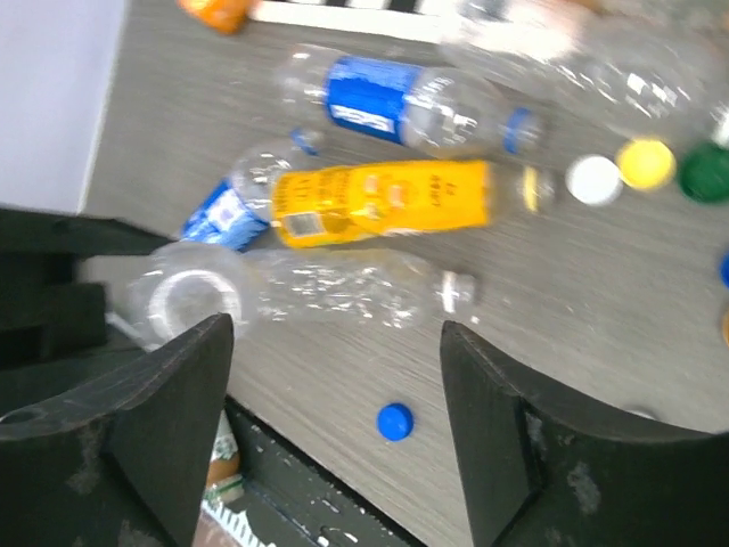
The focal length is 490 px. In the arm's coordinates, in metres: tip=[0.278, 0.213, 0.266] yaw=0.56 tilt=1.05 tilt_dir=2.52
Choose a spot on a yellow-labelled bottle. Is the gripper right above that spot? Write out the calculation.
Yellow-labelled bottle: at (382, 196)
Going straight down, the gripper lands at: (532, 313)
Error right in the image ≈ -0.089 m
Error up in the image ≈ 0.085 m
Image right, in the arm's axes = (cos(yaw), sin(yaw)) = (cos(0.56), sin(0.56)) = (0.847, 0.531)
Image up, in the arm's axes = (-sin(yaw), cos(yaw)) = (-0.531, 0.847)
Move = error right * image right + error up * image up = -0.089 * (0.847, 0.531) + 0.085 * (-0.531, 0.847) = (-0.121, 0.025) m
Goal = tip + move = (0.278, 0.213) + (-0.121, 0.025) = (0.157, 0.238) m
Distance to move = sqrt((-0.121)^2 + 0.025^2) = 0.124 m
Lined up (within 0.02 m)? 0.124 >= 0.02, so no
